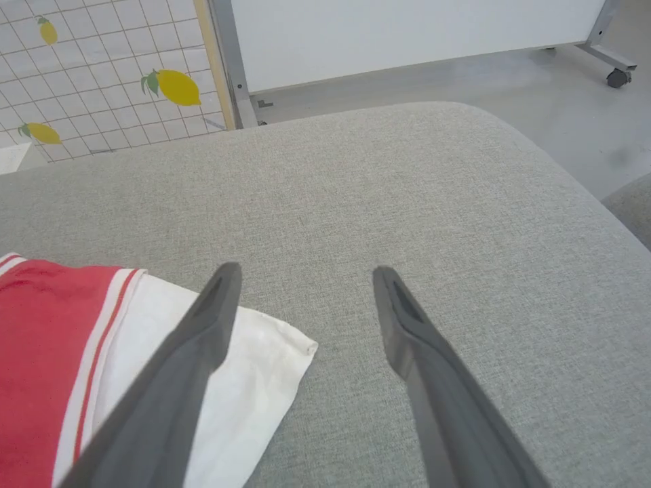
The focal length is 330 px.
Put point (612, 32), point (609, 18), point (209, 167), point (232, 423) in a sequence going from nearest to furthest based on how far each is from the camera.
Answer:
point (232, 423) → point (209, 167) → point (609, 18) → point (612, 32)

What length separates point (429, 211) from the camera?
0.27 m

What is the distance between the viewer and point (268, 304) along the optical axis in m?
0.21

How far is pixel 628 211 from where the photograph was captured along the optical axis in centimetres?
38.0

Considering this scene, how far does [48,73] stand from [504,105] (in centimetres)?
117.9

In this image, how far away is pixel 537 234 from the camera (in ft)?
0.87

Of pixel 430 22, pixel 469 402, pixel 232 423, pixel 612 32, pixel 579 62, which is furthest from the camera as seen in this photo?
pixel 612 32

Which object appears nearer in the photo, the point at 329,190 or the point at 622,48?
the point at 329,190

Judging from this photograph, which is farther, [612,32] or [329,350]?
[612,32]

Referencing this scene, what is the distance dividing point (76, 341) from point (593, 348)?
0.30 m

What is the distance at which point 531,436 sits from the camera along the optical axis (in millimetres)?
177

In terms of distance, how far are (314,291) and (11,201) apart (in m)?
0.28

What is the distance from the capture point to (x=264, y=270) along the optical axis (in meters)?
0.22

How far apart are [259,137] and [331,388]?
0.24m

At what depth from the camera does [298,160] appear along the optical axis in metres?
0.29

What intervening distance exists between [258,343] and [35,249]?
187 mm

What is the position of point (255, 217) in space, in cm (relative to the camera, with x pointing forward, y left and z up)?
(24.9, 5.2, 2.0)

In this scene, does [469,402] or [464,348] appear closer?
[469,402]

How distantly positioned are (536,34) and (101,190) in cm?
127.1

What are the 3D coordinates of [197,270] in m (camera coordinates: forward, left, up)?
(0.215, 0.084, -0.017)

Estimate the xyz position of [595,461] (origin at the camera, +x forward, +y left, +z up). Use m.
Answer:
(0.172, -0.135, -0.109)

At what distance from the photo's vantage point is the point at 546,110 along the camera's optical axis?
1019 millimetres

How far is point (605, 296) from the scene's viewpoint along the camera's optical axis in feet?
0.77
